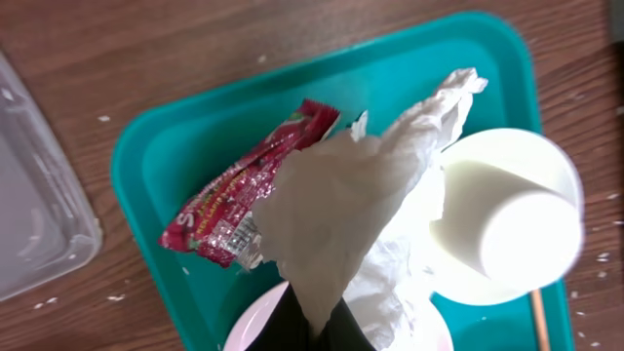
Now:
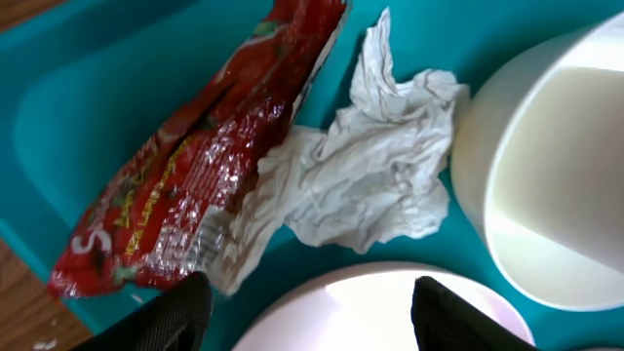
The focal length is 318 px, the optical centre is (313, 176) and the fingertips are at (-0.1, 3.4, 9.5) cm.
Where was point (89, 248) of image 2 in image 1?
[183, 222]
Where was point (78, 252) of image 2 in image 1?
[178, 223]
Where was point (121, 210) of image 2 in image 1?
[203, 204]
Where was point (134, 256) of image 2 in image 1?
[200, 235]
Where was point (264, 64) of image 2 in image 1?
[294, 136]
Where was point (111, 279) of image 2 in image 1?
[187, 245]
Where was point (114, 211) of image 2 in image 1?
[200, 203]
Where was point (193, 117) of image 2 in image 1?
[253, 158]
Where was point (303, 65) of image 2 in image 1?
[314, 140]
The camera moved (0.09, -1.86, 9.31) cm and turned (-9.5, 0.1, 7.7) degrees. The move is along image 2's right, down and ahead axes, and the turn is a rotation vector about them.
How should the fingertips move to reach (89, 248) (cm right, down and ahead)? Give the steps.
In image 1: (183, 222)
Lens distortion: small
With the camera's turn undone = (183, 222) rotated by (9.5, -0.1, -7.7) degrees = (188, 186)
Disparity in x = 188 - 89 = 99 px
Pixels from centre = 188 - 313 = -125 px
Depth = (focal length · move right - pixels from centre · move ahead) / disparity = (318 · 0.09 - (-125) · 9.31) / 99 = (28.62 - (-1163.75)) / 99 = 1192.37 / 99 = 12.0 cm
Right of the camera = (x - centre x) · depth / focal length = (89 - 313) · 12.0 / 318 = -8.5 cm
Down from the camera = (y - centre y) · depth / focal length = (248 - 176) · 12.0 / 318 = 2.7 cm
Offset = (right, down, depth) - fingertips = (-8.5, 2.7, 12.0) - (-0.1, 3.4, 9.5) = (-8.4, -0.7, 2.5) cm
If I closed now, would that point be between the fingertips? no
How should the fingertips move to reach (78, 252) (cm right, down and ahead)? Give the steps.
In image 1: (178, 223)
Lens distortion: small
With the camera's turn undone = (178, 223) rotated by (9.5, -0.1, -7.7) degrees = (183, 188)
Disparity in x = 183 - 78 = 105 px
Pixels from centre = 183 - 313 = -130 px
Depth = (focal length · move right - pixels from centre · move ahead) / disparity = (318 · 0.09 - (-130) · 9.31) / 105 = (28.62 - (-1210.3)) / 105 = 1238.92 / 105 = 11.8 cm
Right of the camera = (x - centre x) · depth / focal length = (78 - 313) · 11.8 / 318 = -8.7 cm
Down from the camera = (y - centre y) · depth / focal length = (252 - 176) · 11.8 / 318 = 2.8 cm
Offset = (right, down, depth) - fingertips = (-8.7, 2.8, 11.8) - (-0.1, 3.4, 9.5) = (-8.6, -0.6, 2.3) cm
If I closed now, would that point be between the fingertips? no
